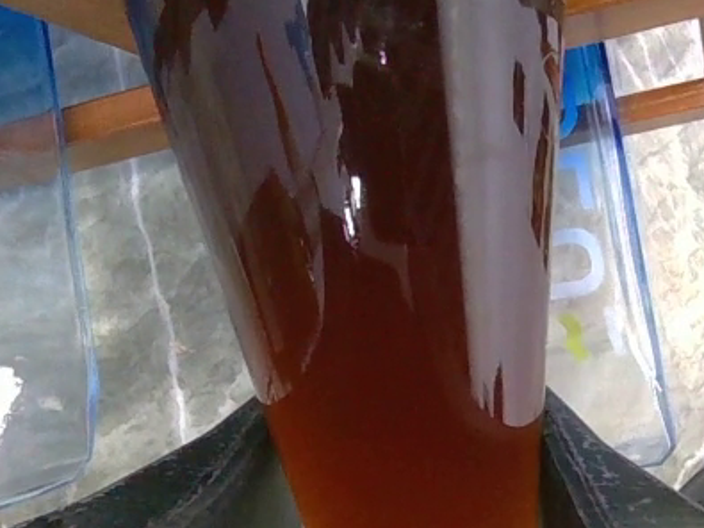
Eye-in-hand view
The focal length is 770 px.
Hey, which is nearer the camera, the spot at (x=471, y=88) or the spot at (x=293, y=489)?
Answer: the spot at (x=471, y=88)
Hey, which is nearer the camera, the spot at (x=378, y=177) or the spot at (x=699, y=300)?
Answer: the spot at (x=378, y=177)
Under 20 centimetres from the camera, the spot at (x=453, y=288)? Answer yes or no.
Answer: yes
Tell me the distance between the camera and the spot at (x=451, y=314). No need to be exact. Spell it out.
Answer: ten centimetres
